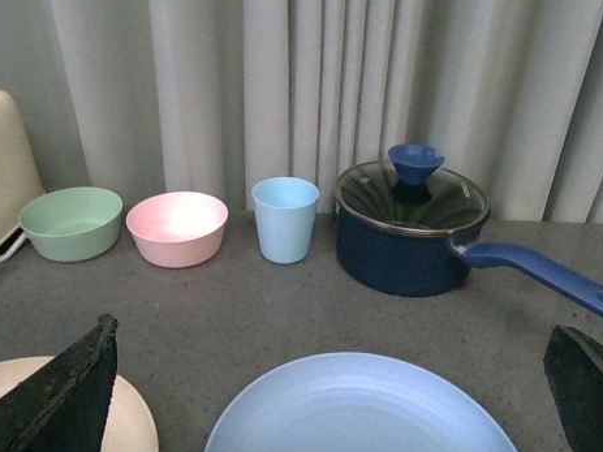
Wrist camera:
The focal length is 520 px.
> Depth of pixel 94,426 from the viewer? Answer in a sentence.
That's 88mm.
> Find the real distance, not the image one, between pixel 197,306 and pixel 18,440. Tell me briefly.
Just about 470mm.
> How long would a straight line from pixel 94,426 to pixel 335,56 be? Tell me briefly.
Best guess: 556mm.
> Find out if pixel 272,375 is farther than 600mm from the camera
No
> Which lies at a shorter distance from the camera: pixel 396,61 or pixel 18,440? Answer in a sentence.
Pixel 18,440 is closer to the camera.
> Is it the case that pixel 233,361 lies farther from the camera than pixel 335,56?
No
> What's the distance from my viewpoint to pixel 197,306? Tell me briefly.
529mm from the camera.
